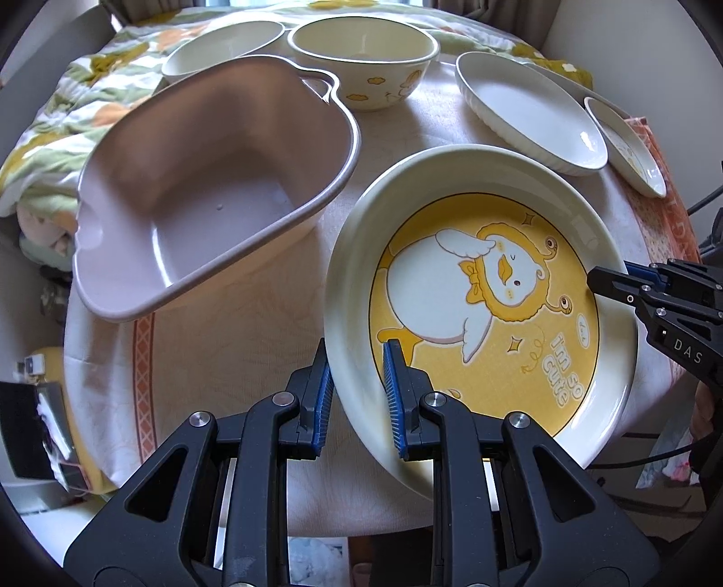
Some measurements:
<question>What distance separates pixel column 143, row 227 from the camera?</question>
<answer>13.7 cm</answer>
<question>Find the depth of pixel column 396, row 309.</question>
<answer>13.3 cm</answer>
<question>Calculate the distance from pixel column 247, row 162 to the deep yellow duck plate at column 487, row 312.</question>
<answer>17.4 cm</answer>
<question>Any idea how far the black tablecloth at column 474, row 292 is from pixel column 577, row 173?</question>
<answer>no black tablecloth in view</answer>
<question>Is the large white plate at column 528, row 113 at less than 9 cm from the camera?</question>
<answer>no</answer>
